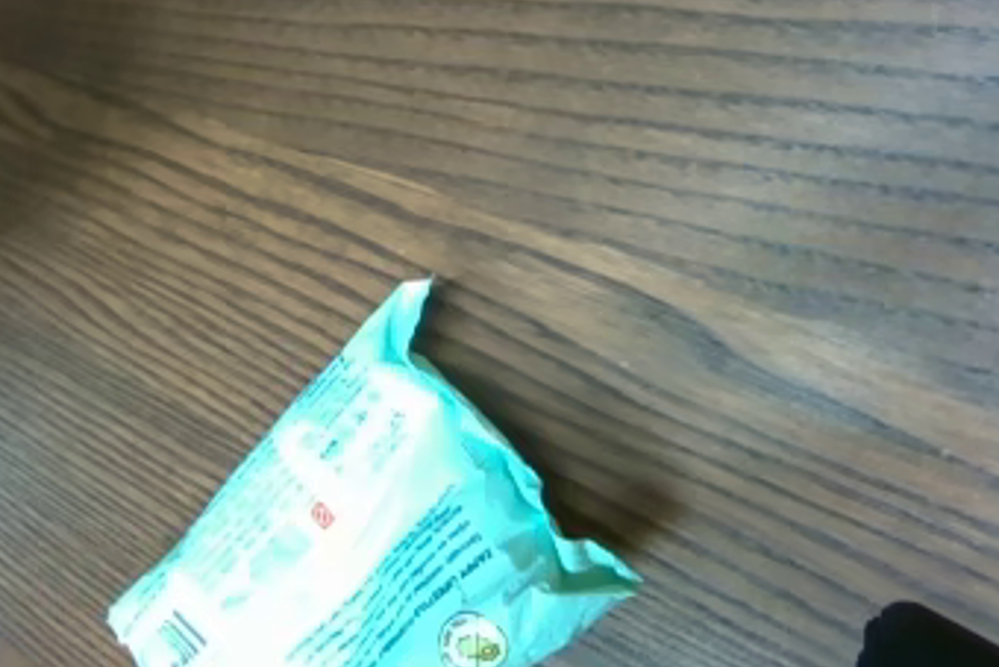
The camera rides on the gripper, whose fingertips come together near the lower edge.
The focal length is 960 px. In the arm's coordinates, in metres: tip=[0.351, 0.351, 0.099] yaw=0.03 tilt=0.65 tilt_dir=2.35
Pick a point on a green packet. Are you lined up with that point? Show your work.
Green packet: at (371, 583)
Spot straight below the gripper: (655, 491)
Error right in the image ≈ -0.045 m
Error up in the image ≈ -0.016 m
Image right, in the arm's axes = (cos(yaw), sin(yaw)) = (cos(0.03), sin(0.03)) = (1.000, 0.030)
Image up, in the arm's axes = (-sin(yaw), cos(yaw)) = (-0.030, 1.000)
Move = error right * image right + error up * image up = -0.045 * (1.000, 0.030) + (-0.016) * (-0.030, 1.000) = (-0.045, -0.017) m
Target = tip + move = (0.351, 0.351) + (-0.045, -0.017) = (0.306, 0.334) m
Length of the move = sqrt((-0.045)^2 + (-0.017)^2) = 0.048 m
Lined up (within 0.02 m)? 0.048 >= 0.02, so no
